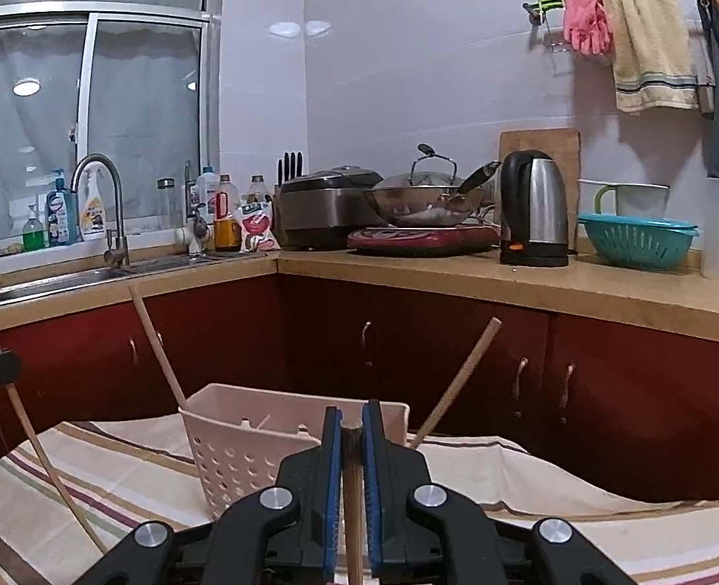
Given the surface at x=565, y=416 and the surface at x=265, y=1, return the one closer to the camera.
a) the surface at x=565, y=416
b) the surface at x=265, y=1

a) the surface at x=565, y=416

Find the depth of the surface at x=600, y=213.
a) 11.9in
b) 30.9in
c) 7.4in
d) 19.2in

b) 30.9in

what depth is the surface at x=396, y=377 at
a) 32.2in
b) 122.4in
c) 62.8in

a) 32.2in

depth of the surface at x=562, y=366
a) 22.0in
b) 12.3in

a) 22.0in

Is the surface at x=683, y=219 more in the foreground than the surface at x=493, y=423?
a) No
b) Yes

a) No

